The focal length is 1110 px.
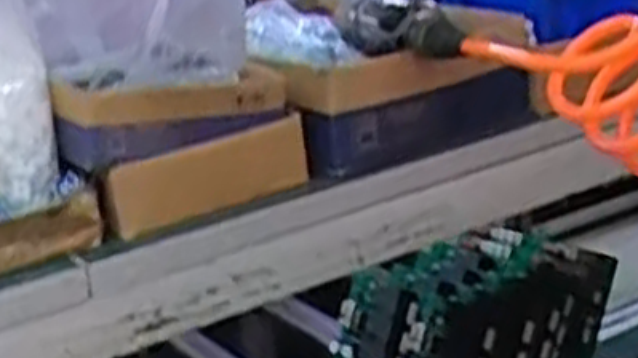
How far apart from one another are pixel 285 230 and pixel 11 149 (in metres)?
0.169

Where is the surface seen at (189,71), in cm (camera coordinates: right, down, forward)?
(-7.8, -6.5, 66.6)

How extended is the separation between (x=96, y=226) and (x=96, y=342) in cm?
6.6

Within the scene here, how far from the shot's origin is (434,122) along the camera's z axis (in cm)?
72.8

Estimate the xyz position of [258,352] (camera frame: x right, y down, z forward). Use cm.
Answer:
(-9.8, 27.9, 179.1)

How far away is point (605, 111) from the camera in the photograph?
2.053 ft

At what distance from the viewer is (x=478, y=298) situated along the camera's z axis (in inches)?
41.21

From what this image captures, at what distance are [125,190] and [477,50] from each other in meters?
0.220

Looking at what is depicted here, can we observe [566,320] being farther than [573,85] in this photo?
Yes

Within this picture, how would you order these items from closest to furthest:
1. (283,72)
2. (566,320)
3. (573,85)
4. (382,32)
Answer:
(573,85)
(283,72)
(382,32)
(566,320)

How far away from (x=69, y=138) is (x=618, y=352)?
0.791 meters

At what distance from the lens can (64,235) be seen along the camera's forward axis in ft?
2.058

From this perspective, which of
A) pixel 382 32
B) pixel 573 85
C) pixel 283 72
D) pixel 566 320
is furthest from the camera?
pixel 566 320

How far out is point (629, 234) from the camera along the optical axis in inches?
63.02

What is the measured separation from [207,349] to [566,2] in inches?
31.58

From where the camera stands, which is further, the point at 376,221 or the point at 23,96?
the point at 376,221

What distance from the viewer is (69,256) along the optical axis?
633 mm

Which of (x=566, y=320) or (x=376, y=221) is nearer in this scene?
(x=376, y=221)

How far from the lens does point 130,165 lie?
629 millimetres

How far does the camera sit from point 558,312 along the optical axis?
1.028 metres

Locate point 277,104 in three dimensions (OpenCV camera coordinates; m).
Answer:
(-0.025, -0.046, 0.680)

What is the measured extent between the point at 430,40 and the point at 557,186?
16.2cm

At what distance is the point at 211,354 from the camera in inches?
56.72
